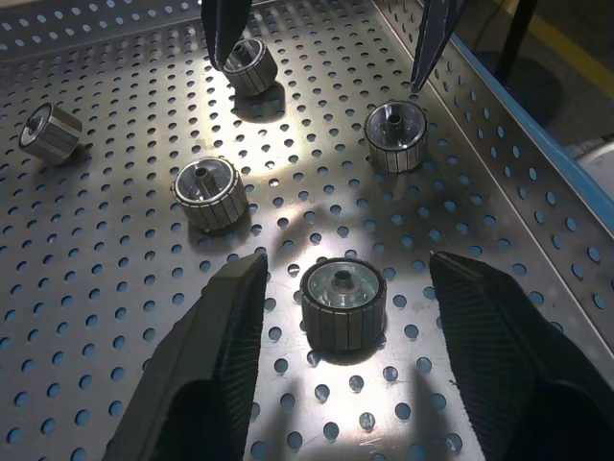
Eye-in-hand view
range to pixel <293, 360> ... 16 centimetres
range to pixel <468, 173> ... 21 centimetres
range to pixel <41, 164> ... 26 centimetres
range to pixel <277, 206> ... 21 centimetres
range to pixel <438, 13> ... 13 centimetres
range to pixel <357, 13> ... 31 centimetres
